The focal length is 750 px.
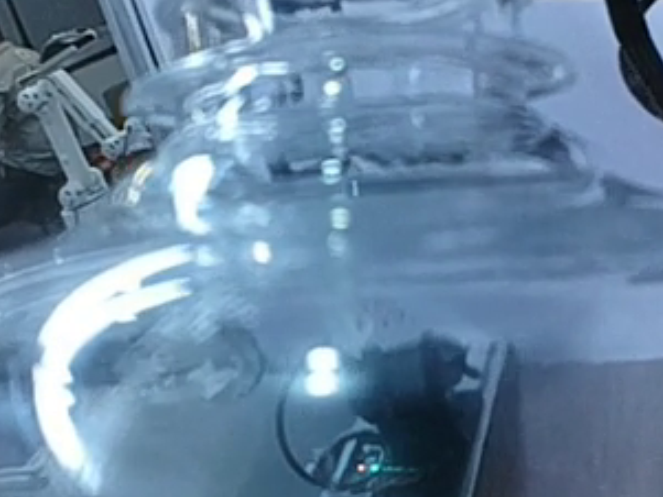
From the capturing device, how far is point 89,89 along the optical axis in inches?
50.99

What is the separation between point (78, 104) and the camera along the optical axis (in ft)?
4.227

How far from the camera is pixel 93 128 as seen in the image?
4.334 feet

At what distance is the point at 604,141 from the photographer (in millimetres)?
632
